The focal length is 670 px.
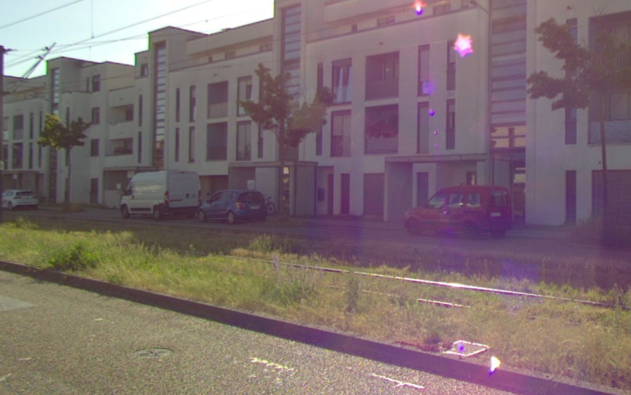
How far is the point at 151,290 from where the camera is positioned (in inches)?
361

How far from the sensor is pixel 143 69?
5773 centimetres

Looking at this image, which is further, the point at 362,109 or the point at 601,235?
the point at 362,109

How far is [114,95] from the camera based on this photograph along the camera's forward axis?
6199cm

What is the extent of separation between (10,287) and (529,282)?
7.64 metres

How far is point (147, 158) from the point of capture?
53.6m

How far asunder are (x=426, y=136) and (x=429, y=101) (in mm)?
1715

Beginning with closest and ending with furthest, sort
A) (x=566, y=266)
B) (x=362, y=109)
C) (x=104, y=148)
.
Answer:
(x=566, y=266) < (x=362, y=109) < (x=104, y=148)

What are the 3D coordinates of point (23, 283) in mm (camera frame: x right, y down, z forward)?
(-4321, 1245, 11072)

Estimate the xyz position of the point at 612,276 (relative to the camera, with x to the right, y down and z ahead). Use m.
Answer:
(5.21, 1.37, 11.08)

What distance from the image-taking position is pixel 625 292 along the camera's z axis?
909 centimetres

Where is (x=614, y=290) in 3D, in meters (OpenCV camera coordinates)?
(4.49, 1.38, 9.49)

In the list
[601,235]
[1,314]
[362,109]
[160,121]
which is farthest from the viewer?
[160,121]

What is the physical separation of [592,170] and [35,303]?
2216cm

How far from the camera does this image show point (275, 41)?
4159 cm

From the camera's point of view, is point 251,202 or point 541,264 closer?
point 541,264

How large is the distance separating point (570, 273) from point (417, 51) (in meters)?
22.9

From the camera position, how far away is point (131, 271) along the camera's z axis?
10.3m

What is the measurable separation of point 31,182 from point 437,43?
44511 millimetres

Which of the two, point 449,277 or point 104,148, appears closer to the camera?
point 449,277

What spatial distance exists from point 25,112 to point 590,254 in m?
65.8

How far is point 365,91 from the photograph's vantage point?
3583 cm

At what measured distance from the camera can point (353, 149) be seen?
3639cm
